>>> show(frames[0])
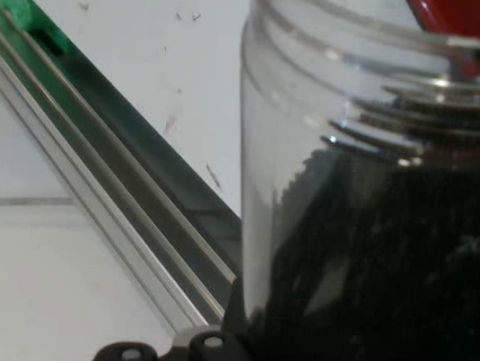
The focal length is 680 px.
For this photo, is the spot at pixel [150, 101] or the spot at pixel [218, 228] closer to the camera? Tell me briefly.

Closer: the spot at pixel [150, 101]

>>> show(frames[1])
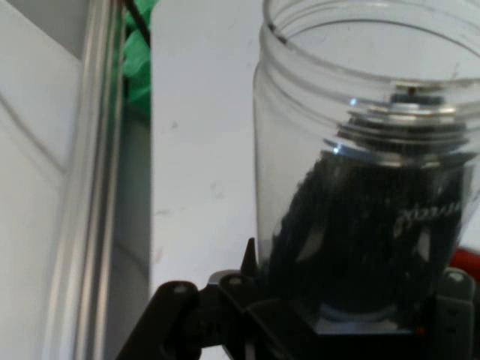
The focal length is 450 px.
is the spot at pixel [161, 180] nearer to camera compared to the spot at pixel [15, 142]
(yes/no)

Yes.

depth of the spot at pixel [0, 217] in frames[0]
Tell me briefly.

Estimated at 678mm.

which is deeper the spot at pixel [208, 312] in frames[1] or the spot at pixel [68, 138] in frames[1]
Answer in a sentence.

I think the spot at pixel [68, 138] in frames[1].

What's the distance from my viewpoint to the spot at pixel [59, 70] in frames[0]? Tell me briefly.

Estimated at 761mm.

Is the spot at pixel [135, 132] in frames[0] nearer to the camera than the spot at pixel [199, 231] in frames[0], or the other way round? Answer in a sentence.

It's the spot at pixel [199, 231] in frames[0].

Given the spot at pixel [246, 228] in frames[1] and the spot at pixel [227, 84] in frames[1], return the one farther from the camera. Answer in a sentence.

It's the spot at pixel [227, 84] in frames[1].

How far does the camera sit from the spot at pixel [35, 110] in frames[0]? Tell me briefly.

About 716mm.

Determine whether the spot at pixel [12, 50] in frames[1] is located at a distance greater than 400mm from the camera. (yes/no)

Yes.

